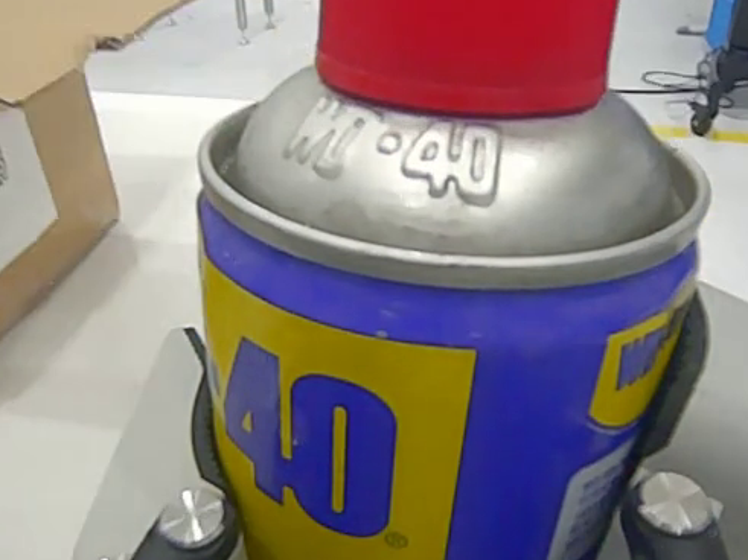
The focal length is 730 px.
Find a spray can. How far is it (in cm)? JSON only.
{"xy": [450, 250], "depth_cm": 7.3}
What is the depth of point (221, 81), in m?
2.577
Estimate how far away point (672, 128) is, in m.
2.163
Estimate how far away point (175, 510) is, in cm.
9.1
